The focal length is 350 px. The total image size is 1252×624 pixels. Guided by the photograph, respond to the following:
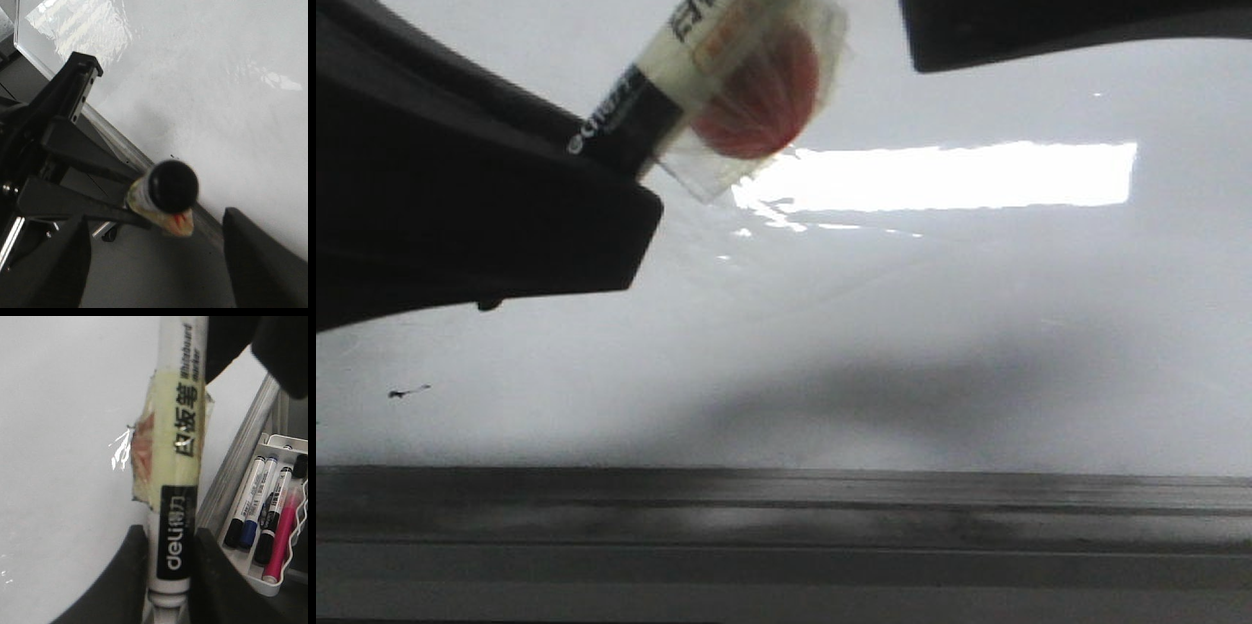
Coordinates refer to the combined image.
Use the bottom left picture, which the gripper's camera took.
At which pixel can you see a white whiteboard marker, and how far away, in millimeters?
[181,438], 99 millimeters

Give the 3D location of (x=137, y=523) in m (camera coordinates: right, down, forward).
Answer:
(-0.010, 0.032, 0.217)

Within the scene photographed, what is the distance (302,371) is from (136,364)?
0.175 meters

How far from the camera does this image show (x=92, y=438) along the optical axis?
218 mm

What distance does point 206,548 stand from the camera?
0.318 ft

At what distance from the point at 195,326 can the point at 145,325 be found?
0.622 feet

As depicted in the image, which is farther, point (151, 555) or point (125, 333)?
point (125, 333)

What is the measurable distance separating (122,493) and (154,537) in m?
0.118

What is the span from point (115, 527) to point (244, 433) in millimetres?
147

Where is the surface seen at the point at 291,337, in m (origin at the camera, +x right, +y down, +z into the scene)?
(0.038, -0.037, 0.095)

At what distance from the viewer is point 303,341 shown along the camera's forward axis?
0.093 metres

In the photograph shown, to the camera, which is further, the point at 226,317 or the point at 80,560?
the point at 80,560

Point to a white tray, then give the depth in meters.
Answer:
(303, 503), 0.417 meters

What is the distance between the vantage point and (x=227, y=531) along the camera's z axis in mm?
403

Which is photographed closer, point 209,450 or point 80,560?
point 80,560

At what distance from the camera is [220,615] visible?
0.069m

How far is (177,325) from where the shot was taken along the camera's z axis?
0.321 ft

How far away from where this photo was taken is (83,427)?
21.7 centimetres

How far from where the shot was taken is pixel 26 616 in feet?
0.562
